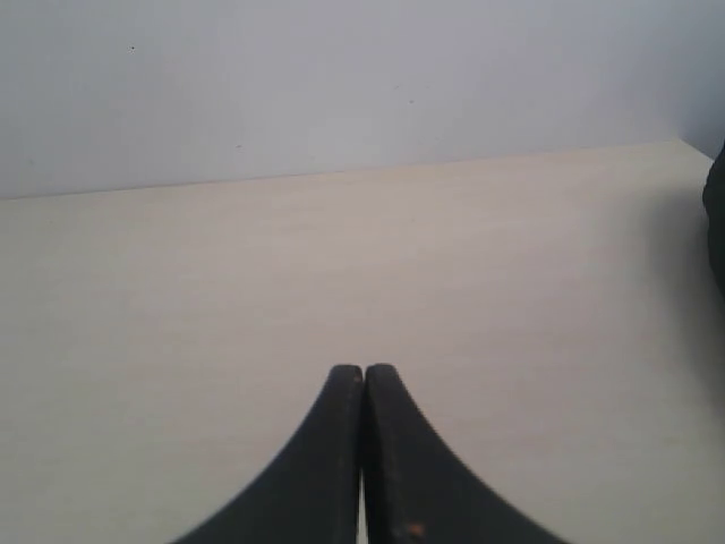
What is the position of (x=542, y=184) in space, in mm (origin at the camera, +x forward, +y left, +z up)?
(603, -195, 71)

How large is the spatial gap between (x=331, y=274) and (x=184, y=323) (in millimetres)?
126

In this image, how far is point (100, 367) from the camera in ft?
1.331

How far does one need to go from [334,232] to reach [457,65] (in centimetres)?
23.8

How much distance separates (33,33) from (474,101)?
46.6 cm

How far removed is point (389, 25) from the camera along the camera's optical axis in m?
0.587

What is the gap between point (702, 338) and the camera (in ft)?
1.264

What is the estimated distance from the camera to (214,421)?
14.05 inches

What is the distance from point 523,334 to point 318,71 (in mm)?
366

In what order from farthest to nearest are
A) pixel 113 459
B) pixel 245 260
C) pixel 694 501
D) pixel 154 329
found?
1. pixel 245 260
2. pixel 154 329
3. pixel 113 459
4. pixel 694 501

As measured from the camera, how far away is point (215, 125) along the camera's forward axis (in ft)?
2.076

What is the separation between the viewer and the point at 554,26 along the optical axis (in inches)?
23.64

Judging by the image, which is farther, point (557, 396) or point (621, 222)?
point (621, 222)

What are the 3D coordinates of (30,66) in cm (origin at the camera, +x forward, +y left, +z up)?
(58.3, 34.2, 19.0)

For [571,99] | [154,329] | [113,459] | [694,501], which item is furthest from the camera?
[571,99]

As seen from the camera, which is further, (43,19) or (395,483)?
(43,19)

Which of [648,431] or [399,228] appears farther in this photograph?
[399,228]

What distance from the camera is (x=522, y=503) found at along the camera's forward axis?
0.293 meters

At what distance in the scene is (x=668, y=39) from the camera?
61.7 cm

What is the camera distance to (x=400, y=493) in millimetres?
72

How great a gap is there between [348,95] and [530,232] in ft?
0.839

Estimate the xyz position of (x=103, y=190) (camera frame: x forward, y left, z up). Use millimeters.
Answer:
(667, 305, 70)

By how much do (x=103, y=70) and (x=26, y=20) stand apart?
80 millimetres
